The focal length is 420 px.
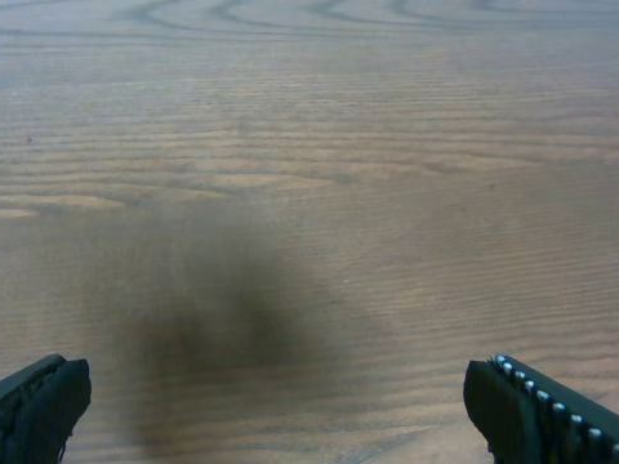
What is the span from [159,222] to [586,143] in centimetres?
37.7

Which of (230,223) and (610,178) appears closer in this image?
(230,223)

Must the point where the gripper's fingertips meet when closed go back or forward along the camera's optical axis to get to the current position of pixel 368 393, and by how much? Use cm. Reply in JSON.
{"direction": "forward", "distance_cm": 15.5}

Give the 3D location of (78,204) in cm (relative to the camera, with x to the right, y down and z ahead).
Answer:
(-16.9, -2.0, 29.3)

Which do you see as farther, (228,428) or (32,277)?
(32,277)

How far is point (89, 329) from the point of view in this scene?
24.7cm

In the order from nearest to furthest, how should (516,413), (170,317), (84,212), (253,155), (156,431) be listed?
(516,413), (156,431), (170,317), (84,212), (253,155)

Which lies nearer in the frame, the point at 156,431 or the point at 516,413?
the point at 516,413

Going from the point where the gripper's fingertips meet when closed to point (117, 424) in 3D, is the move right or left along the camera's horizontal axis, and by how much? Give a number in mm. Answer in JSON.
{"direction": "left", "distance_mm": 98}

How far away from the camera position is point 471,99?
410 mm

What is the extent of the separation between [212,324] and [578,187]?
1.041 ft

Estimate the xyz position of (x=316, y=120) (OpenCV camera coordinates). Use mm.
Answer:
(6, -98, 369)

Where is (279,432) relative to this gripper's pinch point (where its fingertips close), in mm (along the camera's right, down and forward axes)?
(-9, 78, 137)

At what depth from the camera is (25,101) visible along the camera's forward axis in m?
0.342

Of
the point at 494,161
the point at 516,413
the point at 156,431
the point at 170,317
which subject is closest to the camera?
the point at 516,413

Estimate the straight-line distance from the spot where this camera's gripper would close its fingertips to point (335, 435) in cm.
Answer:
16.3

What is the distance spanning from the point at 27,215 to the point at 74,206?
0.104ft

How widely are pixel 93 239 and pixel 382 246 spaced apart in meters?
0.204

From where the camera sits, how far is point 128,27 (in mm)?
411

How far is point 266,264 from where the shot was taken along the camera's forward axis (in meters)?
0.287

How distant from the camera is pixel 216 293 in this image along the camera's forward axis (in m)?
0.271

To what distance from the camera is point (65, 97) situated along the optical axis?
0.349 meters

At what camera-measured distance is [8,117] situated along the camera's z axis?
0.330 metres

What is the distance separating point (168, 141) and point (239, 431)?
22.7 centimetres

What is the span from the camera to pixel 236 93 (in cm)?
37.6

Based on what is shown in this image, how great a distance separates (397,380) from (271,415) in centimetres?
7.9

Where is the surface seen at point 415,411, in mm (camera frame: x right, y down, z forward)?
(62, 105, 248)
